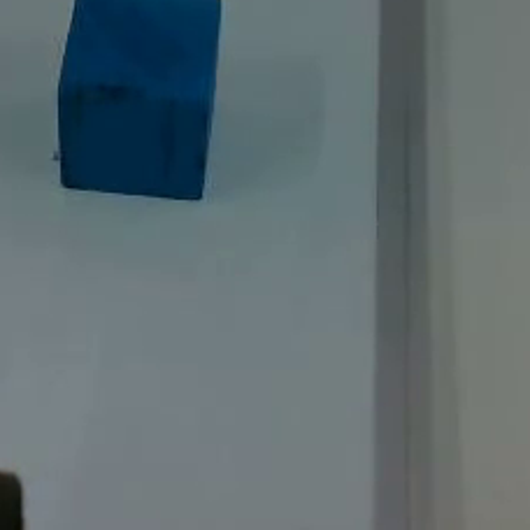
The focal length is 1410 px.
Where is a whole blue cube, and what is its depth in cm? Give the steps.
Location: (135, 98)
Endpoints: (59, 83), (211, 99)
Size in the image = √((211 - 59)² + (99 - 83)²) = 153 px
True size ≈ 4.8 cm
Depth = focal length × true size / size in the image = 1410 × 4.8 / 153 = 44.2 cm
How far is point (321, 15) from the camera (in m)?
0.54
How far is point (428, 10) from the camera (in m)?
0.54
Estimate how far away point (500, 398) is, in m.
0.43
